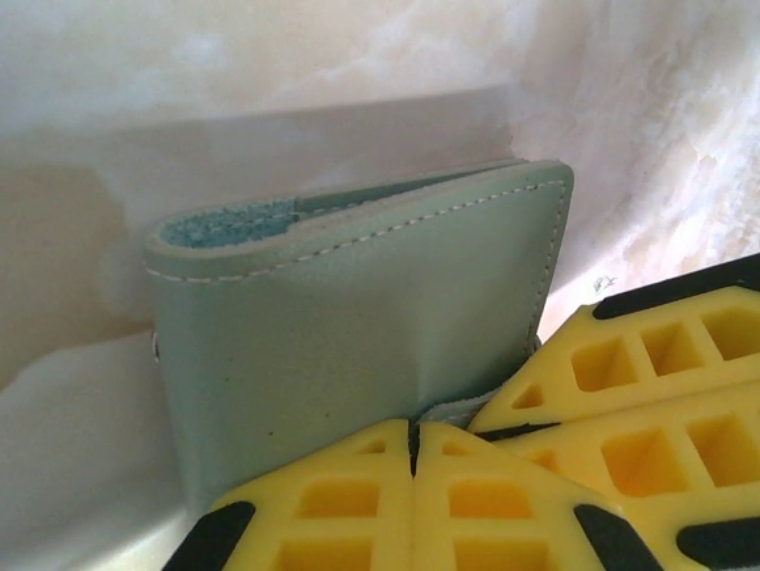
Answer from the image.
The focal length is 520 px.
With respect to the gripper tips, the lateral displacement of the card holder near (x=353, y=337) is 9 millimeters to the left.
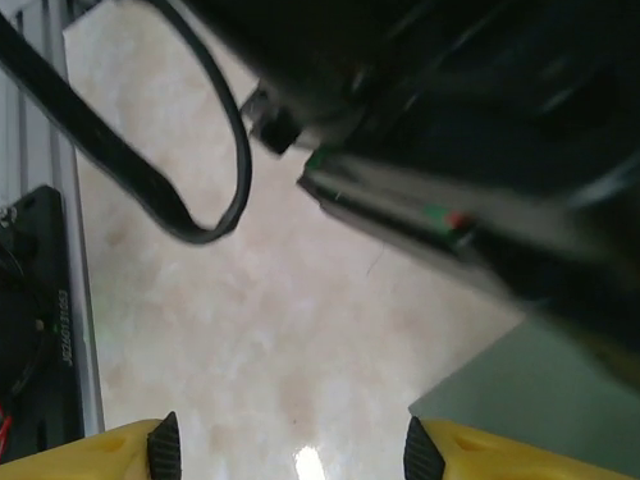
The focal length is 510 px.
With respect to the gripper tips, the lateral displacement of the wallet near (x=544, y=398) is 83 millimeters to the right.
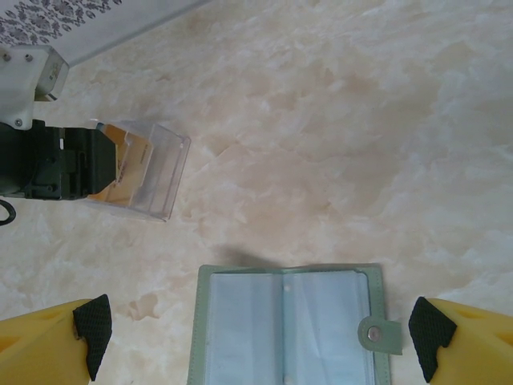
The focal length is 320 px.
With respect to the gripper tips, the lateral displacement of the card holder near (x=288, y=325) is 27 millimeters to the right.
